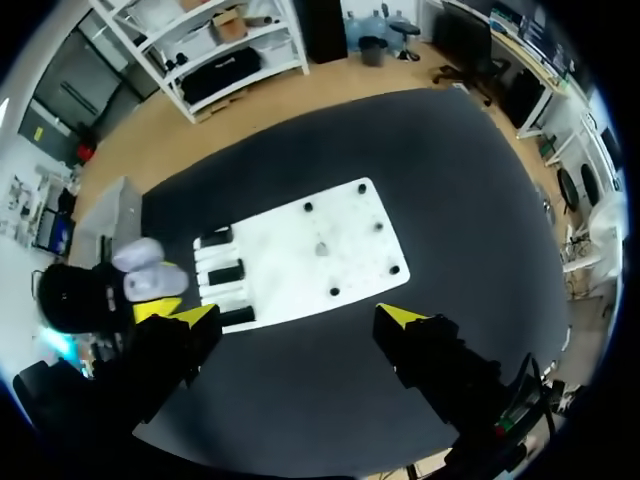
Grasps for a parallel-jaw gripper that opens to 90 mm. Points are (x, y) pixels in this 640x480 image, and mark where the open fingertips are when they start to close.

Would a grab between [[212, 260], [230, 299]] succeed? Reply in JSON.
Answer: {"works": true}

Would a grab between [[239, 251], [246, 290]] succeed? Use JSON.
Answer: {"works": true}

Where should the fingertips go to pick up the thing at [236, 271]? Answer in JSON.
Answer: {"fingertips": [[229, 261], [236, 289]]}

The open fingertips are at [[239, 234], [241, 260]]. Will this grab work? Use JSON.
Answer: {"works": false, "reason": "finger_hits_object"}

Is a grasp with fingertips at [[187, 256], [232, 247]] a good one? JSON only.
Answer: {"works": false, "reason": "slips"}

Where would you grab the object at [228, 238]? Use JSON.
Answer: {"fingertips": [[219, 228], [221, 252]]}

